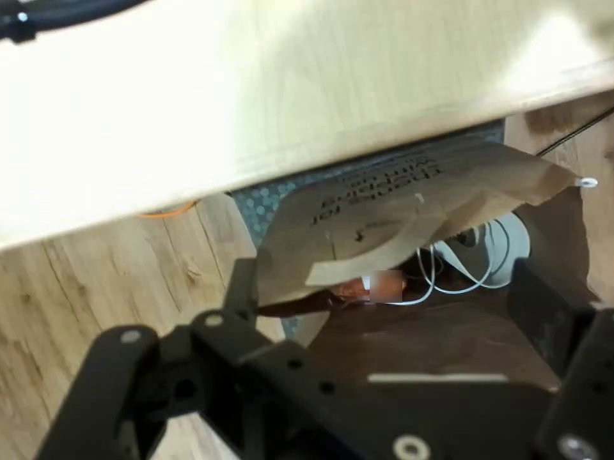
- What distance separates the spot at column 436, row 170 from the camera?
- roughly 53.8 cm
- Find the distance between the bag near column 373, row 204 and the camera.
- roughly 47.8 cm
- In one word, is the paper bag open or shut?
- Open
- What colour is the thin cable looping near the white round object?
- The thin cable is white.
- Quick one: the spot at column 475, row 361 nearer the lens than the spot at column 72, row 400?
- no
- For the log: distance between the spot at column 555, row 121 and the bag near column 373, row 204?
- roughly 89.1 cm
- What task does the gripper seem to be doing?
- It seems to be reaching over a paper bag, perhaps to put something in or take something out.
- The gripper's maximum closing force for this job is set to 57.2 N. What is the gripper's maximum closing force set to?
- The maximum closing force is set to 57.2 N.
